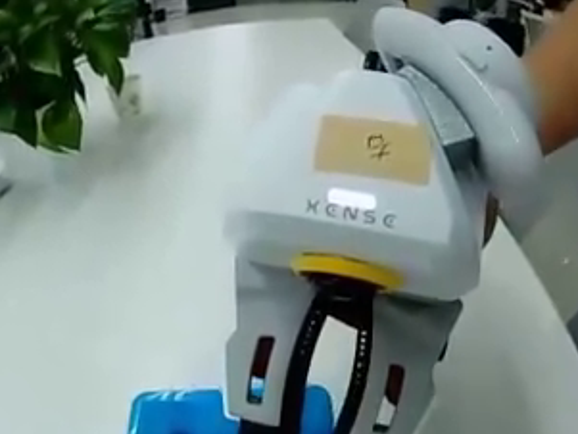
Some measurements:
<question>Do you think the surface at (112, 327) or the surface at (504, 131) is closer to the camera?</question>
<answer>surface at (504, 131)</answer>
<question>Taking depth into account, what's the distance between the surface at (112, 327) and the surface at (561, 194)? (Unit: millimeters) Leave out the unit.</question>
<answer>480</answer>
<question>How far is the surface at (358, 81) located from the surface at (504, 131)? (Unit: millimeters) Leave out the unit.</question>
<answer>38</answer>
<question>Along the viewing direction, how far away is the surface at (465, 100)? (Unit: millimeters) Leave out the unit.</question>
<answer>90</answer>
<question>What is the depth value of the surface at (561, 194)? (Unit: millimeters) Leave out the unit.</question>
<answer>378</answer>
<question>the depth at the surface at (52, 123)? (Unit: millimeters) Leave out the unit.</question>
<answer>462</answer>
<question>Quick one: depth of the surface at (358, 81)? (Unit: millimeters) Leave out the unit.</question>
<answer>99</answer>
